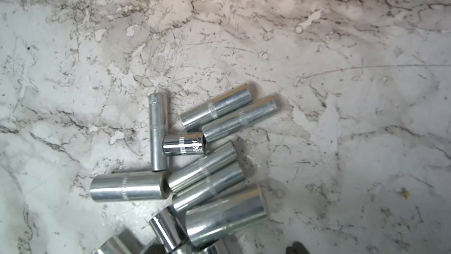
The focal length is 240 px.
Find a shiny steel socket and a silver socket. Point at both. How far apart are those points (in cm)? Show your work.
Shiny steel socket: pixel (218, 106), depth ≈ 15.1 cm
Silver socket: pixel (135, 185), depth ≈ 14.6 cm
Gap across the image ≈ 6.8 cm
Depth gap = 15.1 - 14.6 = 0.5 cm
Distance = √(gap across the image² + depth gap²) = √(6.8² + 0.5²) = 6.8 cm
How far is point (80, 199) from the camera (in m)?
0.17
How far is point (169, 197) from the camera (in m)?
0.16
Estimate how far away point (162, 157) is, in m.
0.15
